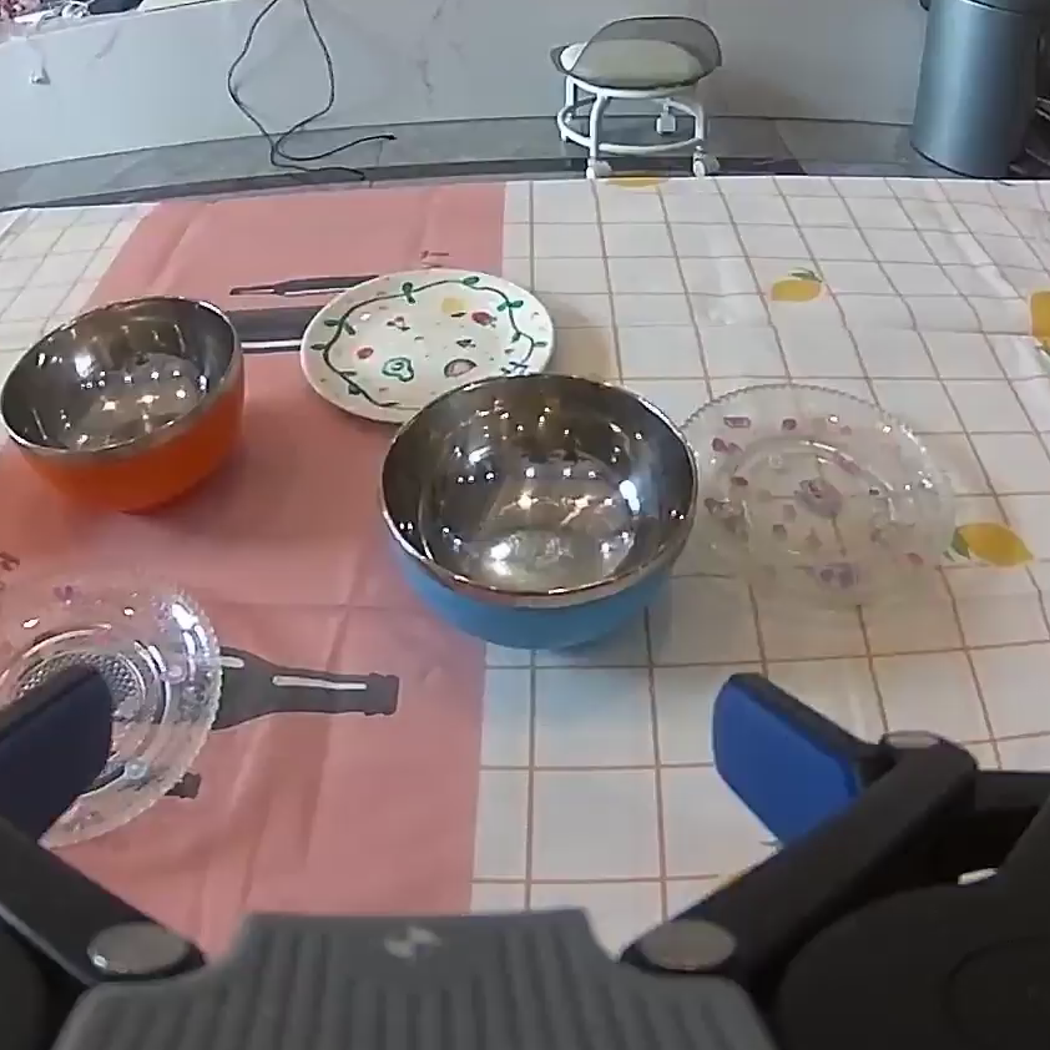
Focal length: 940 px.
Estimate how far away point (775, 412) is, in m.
0.480
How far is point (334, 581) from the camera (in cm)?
43.3
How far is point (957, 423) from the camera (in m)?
0.469
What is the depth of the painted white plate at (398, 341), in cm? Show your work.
Actual span ~ 14.8 cm
Edges: (308, 380), (533, 296)
Span in pixels = sqrt((533 - 308)**2 + (380 - 296)**2) = 240 px
Depth = focal length * actual span / span in pixels = 940 * 14.8 / 240 = 58.0 cm
